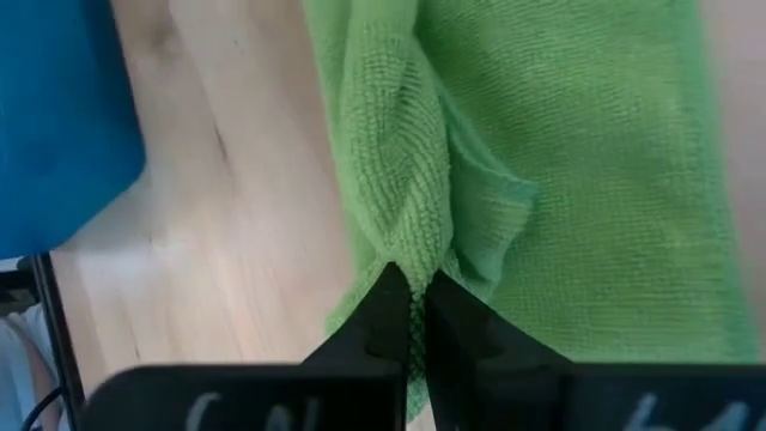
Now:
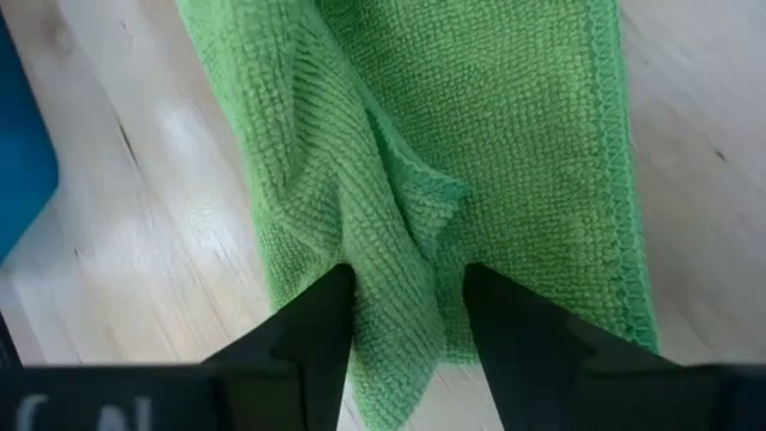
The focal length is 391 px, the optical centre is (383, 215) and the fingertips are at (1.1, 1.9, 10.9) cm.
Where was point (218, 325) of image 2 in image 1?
[287, 322]
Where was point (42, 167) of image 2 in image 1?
[131, 159]
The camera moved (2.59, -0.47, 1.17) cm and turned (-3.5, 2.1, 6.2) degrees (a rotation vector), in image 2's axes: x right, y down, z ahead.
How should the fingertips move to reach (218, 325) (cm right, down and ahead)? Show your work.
Same point in image 1: (287, 322)
Lens distortion: small
Corrected for the turn = (287, 322) rotated by (3.5, -2.1, -6.2) degrees = (284, 308)
Shift in x = 284 − 218 = 66 px
Pixels from centre = 284 − 383 = -99 px
Depth = (focal length × move right − pixels from centre × move ahead) ÷ shift = (391 × 2.59 − (-99) × 1.17) ÷ 66 = (1012.69 − (-115.83)) ÷ 66 = 1128.52 ÷ 66 = 17.1 cm
Right of the camera = (x − centre x) × depth ÷ focal length = (218 − 383) × 17.1 ÷ 391 = -7.2 cm
Down from the camera = (y − centre y) × depth ÷ focal length = (325 − 215) × 17.1 ÷ 391 = 4.8 cm
From the fingertips = (right, down, depth) − fingertips = (-7.2, 4.8, 17.1) − (1.1, 1.9, 10.9) = (-8.3, 2.9, 6.2) cm
Between the fingers? no
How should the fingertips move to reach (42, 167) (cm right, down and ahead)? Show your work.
Same point in image 1: (131, 159)
Lens distortion: small
Corrected for the turn = (131, 159) rotated by (3.5, -2.1, -6.2) degrees = (102, 162)
Shift in x = 102 − 42 = 60 px
Pixels from centre = 102 − 383 = -281 px
Depth = (focal length × move right − pixels from centre × move ahead) ÷ shift = (391 × 2.59 − (-281) × 1.17) ÷ 60 = (1012.69 − (-328.77)) ÷ 60 = 1341.46 ÷ 60 = 22.4 cm
Right of the camera ≈ -19.8 cm
Down from the camera ≈ -2.8 cm
From the fingertips = (right, down, depth) − fingertips = (-19.8, -2.8, 22.4) − (1.1, 1.9, 10.9) = (-20.9, -4.7, 11.5) cm
Between the fingers? no
